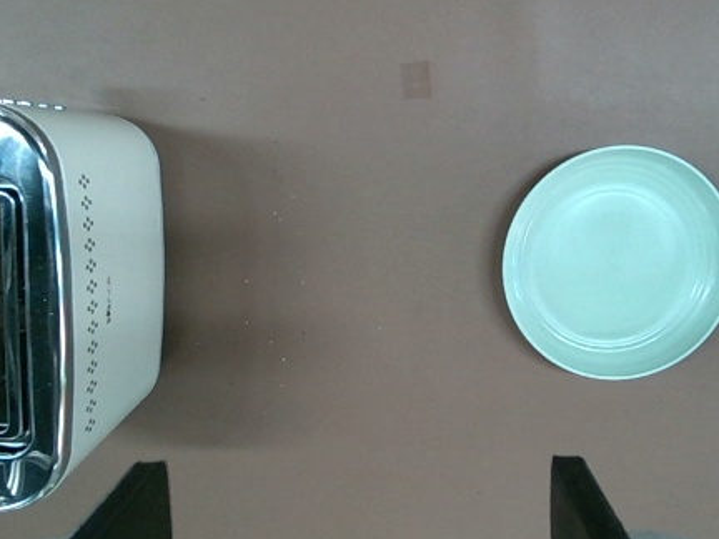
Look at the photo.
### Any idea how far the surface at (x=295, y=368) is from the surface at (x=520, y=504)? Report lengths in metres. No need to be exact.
0.24

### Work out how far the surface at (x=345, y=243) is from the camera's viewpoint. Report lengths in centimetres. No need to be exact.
56

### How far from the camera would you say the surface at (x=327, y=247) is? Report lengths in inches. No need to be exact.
22

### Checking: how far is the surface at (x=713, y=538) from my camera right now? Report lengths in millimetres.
593

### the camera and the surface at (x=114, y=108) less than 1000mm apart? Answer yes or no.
Yes.

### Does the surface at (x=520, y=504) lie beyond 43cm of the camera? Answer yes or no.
Yes.

